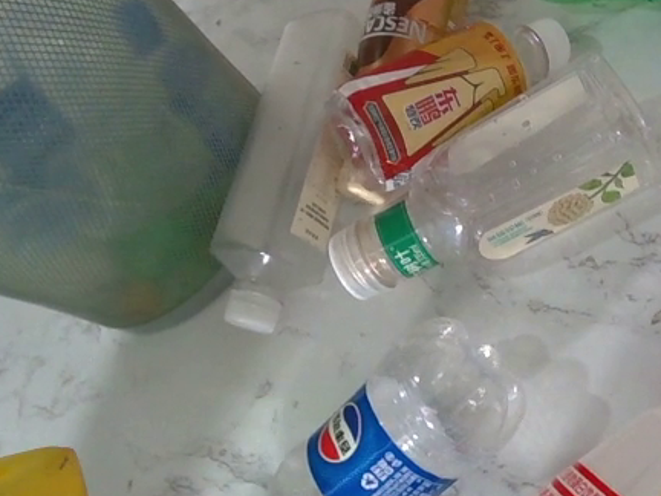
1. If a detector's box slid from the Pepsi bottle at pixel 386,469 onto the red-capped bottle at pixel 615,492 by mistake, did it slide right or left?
right
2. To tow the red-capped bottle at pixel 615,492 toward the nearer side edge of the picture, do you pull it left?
no
